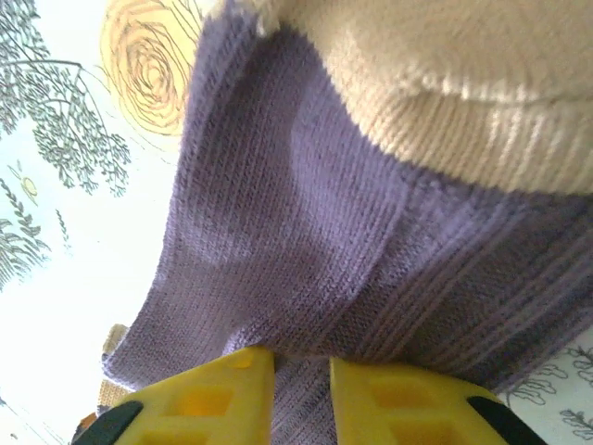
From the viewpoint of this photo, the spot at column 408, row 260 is 6.9 centimetres away.
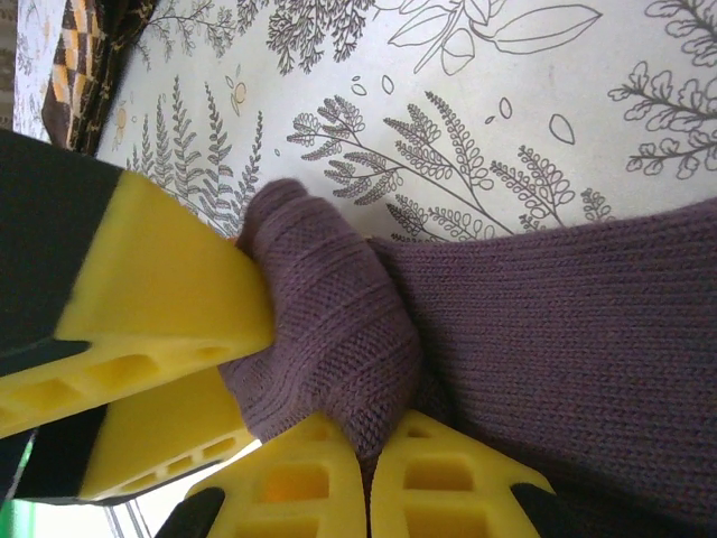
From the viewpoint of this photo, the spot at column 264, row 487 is 6.5 centimetres away.
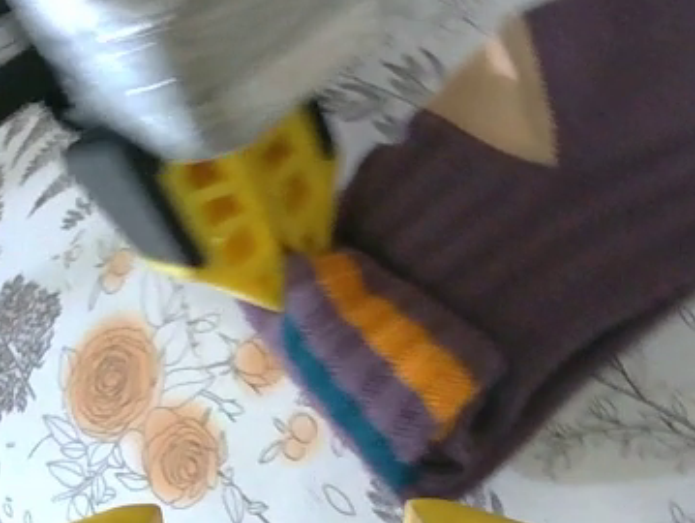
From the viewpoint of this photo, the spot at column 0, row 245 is 29.9 centimetres away.
